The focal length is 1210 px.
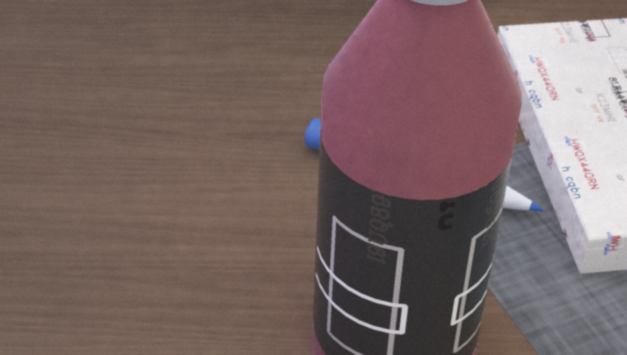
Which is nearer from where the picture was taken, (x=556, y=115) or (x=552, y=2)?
(x=556, y=115)

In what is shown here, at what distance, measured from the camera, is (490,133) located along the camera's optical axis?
0.36 meters

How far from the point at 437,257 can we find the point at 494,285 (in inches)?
4.30

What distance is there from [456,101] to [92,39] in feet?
0.97

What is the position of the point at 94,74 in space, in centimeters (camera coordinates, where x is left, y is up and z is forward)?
(10.5, 5.0, 58.2)

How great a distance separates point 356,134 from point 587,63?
23.5cm

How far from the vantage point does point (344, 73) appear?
0.37 metres

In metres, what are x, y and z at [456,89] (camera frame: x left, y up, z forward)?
(-0.042, 0.026, 0.352)

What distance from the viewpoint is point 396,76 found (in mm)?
352

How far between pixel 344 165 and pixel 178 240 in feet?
0.49

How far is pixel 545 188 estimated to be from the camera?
53.1 centimetres

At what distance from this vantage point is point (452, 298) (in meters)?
0.40

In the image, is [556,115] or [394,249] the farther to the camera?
[556,115]

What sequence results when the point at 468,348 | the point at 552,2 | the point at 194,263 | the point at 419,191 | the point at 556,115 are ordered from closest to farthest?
the point at 419,191
the point at 468,348
the point at 194,263
the point at 556,115
the point at 552,2

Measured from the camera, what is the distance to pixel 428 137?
35.5cm

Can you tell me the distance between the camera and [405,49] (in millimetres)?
349

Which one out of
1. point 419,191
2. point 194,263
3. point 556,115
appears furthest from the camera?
point 556,115

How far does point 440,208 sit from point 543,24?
240 mm

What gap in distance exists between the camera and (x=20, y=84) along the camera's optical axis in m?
0.57

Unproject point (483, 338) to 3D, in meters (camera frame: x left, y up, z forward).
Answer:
(-0.066, -0.062, 0.469)

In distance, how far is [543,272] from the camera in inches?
19.48

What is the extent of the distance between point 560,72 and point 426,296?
19.7cm

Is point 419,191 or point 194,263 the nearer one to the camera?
point 419,191
